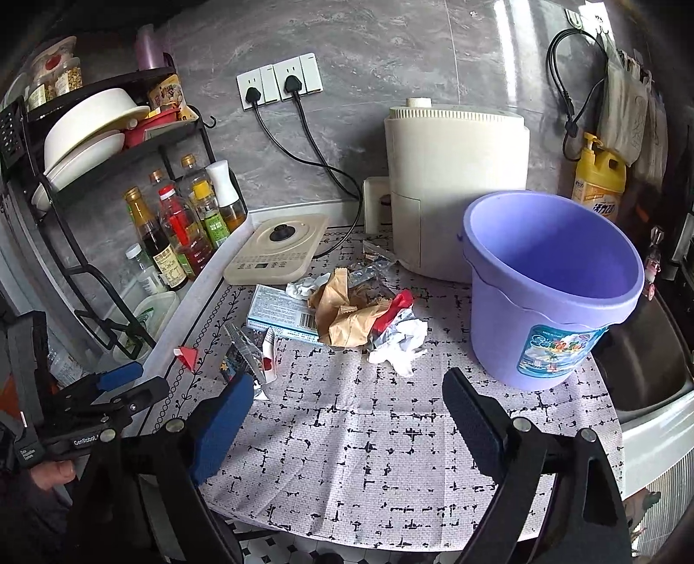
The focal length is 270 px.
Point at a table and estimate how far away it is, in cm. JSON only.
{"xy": [391, 469], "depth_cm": 21.8}
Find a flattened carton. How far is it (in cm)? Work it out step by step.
Pixel: (282, 313)
Edges: (283, 337), (294, 298)
Size in the image = √((294 - 283)² + (337 - 298)²) = 41 px
Real size ≈ 5.4 cm
Depth = focal length · real size / size in the image = 270 · 5.4 / 41 = 35.6 cm
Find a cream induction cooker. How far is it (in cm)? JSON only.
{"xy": [278, 252], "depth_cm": 48.8}
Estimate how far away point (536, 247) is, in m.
0.270
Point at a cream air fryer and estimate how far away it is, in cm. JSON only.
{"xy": [456, 191], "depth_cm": 28.8}
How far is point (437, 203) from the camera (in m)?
0.310
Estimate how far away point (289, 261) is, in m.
0.456
